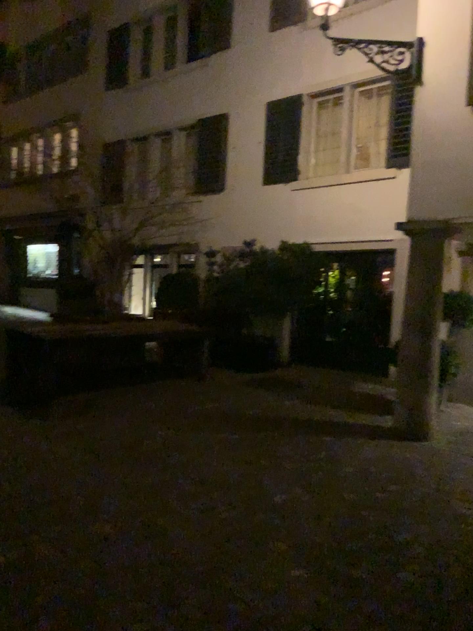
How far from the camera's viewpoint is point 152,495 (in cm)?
358

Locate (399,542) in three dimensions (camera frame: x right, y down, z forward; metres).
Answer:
(0.99, 1.41, 3.14)

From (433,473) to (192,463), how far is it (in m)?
2.02

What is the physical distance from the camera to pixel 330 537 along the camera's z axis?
3.16m

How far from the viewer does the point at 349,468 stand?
4359 mm

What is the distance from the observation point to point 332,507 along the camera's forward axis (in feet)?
11.8

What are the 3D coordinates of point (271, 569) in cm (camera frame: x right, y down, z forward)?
(19, 139, 278)

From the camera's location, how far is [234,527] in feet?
10.6

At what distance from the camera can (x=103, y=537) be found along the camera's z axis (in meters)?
2.93

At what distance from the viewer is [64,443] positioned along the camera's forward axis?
442 cm

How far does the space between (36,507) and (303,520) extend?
1.68m

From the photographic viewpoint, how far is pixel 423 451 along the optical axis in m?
4.98

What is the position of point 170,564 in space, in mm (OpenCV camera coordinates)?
(-343, 1337, 2719)

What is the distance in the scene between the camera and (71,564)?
263 centimetres
